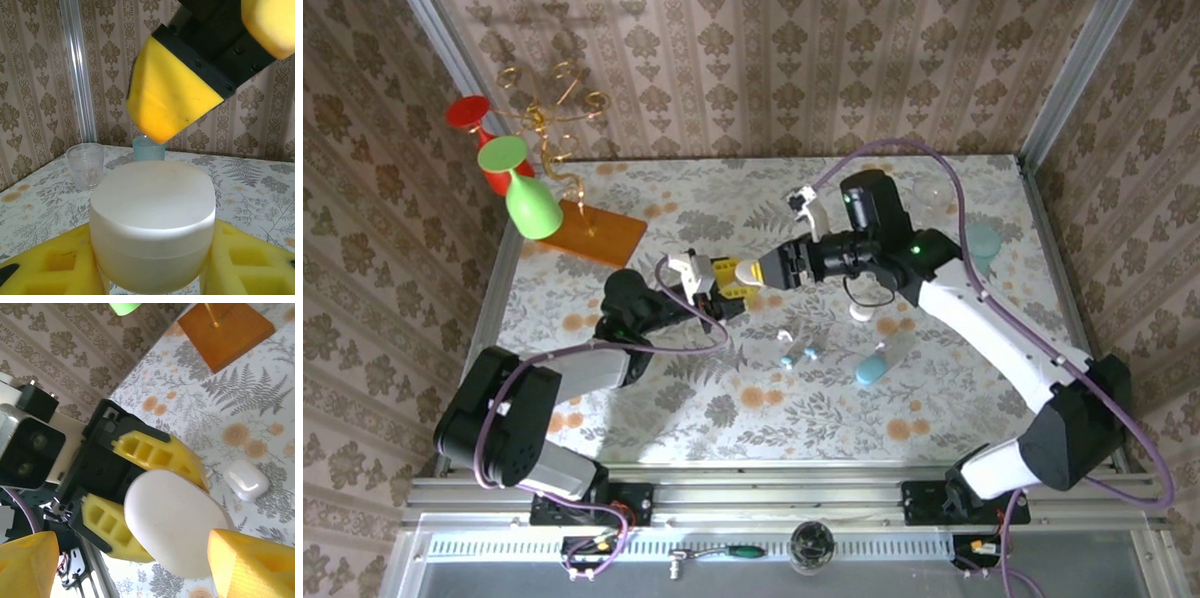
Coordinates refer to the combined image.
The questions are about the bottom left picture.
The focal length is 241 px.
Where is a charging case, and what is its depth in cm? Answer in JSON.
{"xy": [245, 481], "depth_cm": 32.5}
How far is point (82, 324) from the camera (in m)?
0.601
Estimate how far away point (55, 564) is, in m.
0.093
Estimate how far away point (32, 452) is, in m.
0.137
